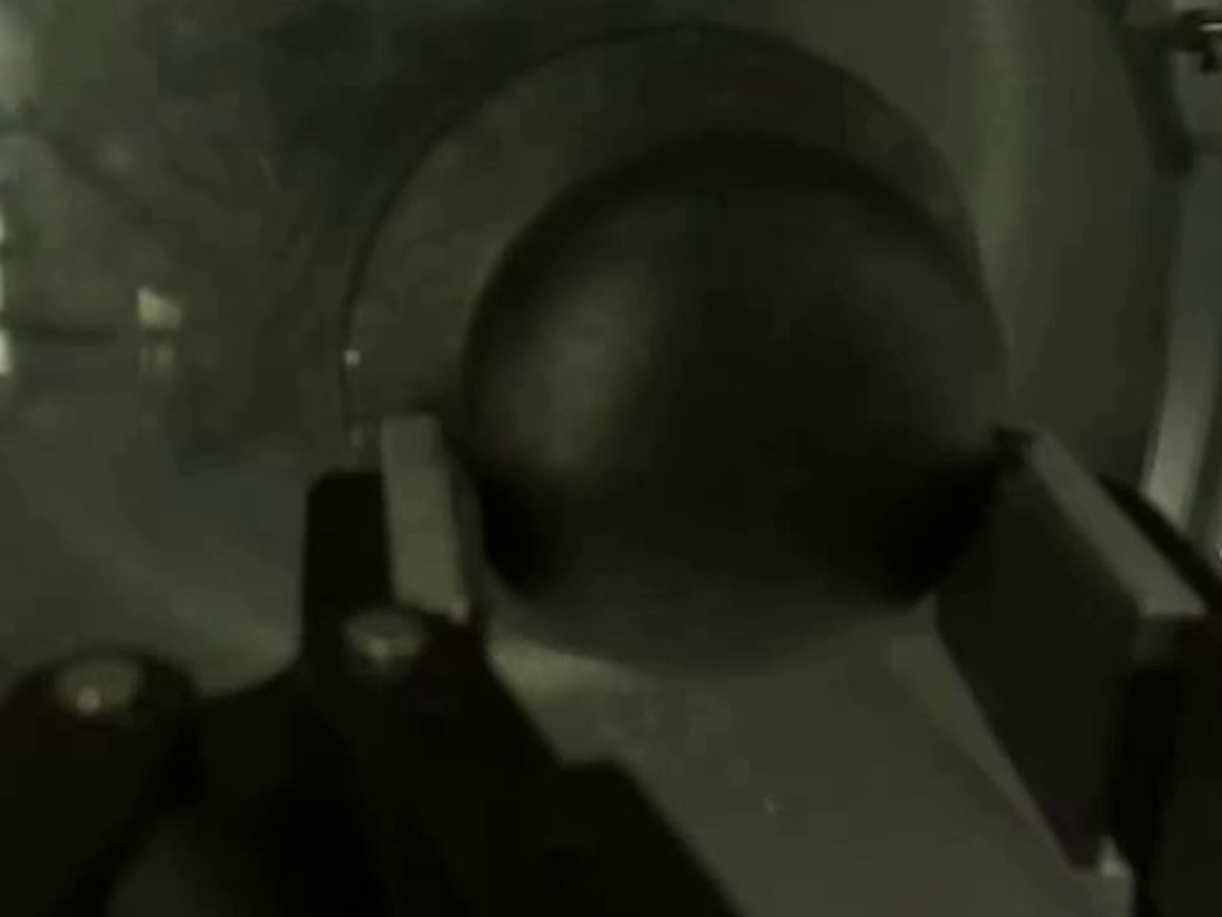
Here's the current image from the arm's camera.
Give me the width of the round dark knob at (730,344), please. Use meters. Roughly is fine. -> 0.05 meters
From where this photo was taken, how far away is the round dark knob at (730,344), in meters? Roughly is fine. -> 0.15 meters
